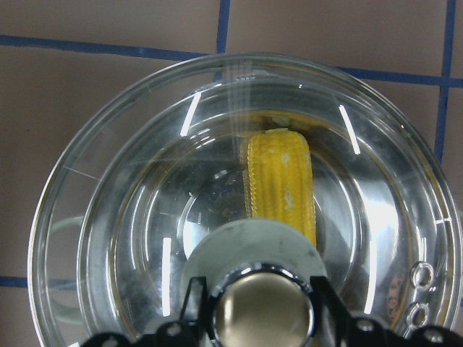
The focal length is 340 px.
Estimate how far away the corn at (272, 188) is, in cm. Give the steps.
Actual size ~ 5.0 cm
Endpoints: (246, 190), (312, 186)
Size in pixels = sqrt((312 - 246)**2 + (190 - 186)**2) = 66 px
Distance from the camera = focal length * actual size / size in pixels = 340 * 5.0 / 66 = 25.8 cm
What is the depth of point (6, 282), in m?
0.333
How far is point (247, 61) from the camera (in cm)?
19.3
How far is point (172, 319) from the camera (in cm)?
23.3
